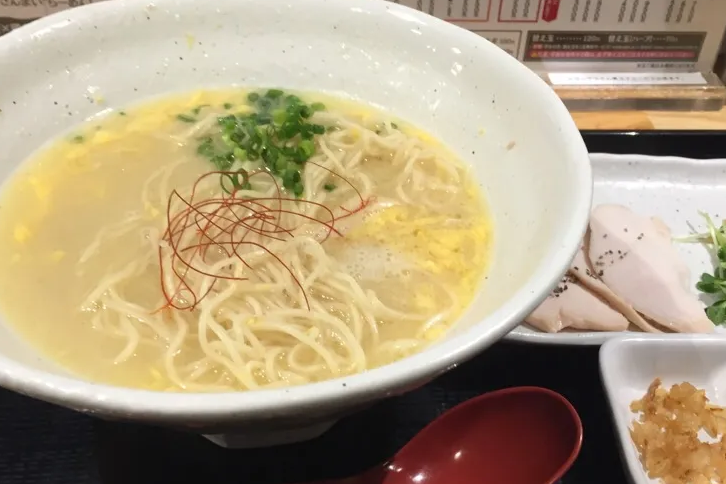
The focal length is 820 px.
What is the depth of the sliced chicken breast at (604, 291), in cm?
37.2
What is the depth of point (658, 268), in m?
0.39
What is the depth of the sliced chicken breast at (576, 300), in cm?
35.5
